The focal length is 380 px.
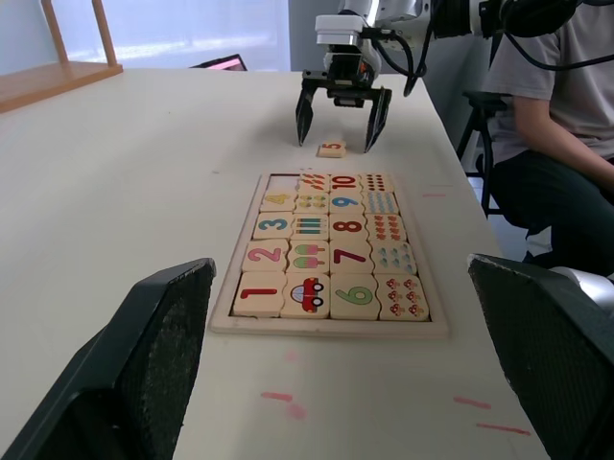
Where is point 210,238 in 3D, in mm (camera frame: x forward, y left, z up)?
(279, 71, -6)

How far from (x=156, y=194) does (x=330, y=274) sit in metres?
0.19

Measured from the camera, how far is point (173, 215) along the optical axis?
1.002 ft

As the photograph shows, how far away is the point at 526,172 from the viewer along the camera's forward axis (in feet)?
3.12

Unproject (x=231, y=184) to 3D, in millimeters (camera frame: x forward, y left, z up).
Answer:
(353, 70, 42)

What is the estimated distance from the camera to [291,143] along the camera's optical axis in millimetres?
440

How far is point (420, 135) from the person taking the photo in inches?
18.04

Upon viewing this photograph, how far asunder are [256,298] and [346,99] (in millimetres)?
297

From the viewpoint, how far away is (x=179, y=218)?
0.30 meters

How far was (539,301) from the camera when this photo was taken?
0.07 m

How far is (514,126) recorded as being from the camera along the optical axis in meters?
0.97

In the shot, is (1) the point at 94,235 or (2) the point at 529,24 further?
(2) the point at 529,24

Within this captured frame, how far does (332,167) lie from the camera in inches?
15.23

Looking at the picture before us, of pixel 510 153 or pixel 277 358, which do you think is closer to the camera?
pixel 277 358

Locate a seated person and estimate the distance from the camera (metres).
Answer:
(548, 124), 0.899 metres

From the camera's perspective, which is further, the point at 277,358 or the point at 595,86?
the point at 595,86

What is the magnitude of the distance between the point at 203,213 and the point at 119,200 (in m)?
0.08

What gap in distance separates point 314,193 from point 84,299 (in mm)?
189
